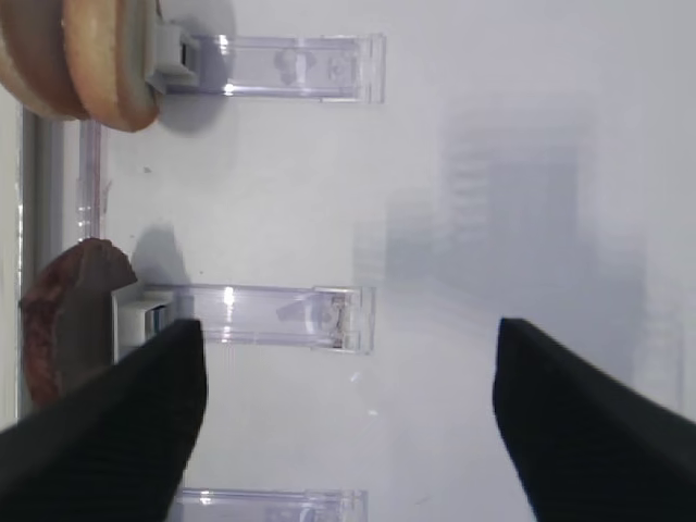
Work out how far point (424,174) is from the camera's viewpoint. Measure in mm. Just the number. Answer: 312
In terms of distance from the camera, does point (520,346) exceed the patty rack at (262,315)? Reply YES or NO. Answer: NO.
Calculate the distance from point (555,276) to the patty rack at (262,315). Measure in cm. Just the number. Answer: 17.6
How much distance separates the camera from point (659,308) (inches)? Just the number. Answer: 12.4
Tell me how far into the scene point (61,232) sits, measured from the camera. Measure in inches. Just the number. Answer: 12.8
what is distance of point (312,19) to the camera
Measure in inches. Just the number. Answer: 12.1
